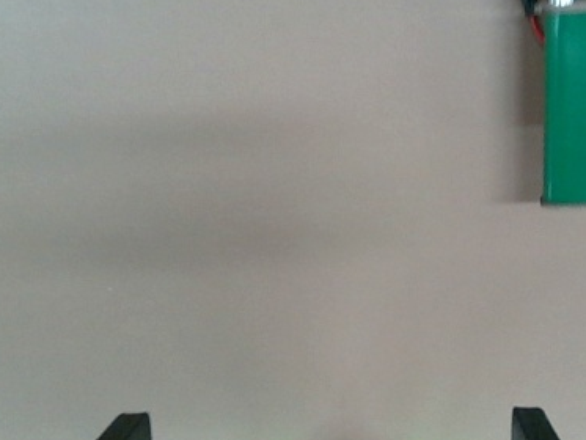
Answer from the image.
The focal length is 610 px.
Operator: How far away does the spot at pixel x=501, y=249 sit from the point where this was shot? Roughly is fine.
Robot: About 56 cm
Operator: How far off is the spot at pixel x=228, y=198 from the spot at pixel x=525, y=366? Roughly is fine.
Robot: About 34 cm
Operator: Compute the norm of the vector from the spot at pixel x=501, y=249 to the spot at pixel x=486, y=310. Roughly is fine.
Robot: About 7 cm
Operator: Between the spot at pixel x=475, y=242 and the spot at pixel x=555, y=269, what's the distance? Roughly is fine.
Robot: About 8 cm
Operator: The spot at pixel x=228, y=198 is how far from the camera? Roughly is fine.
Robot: About 59 cm
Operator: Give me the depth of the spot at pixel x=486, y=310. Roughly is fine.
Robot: About 59 cm
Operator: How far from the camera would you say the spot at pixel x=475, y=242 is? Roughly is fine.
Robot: About 56 cm
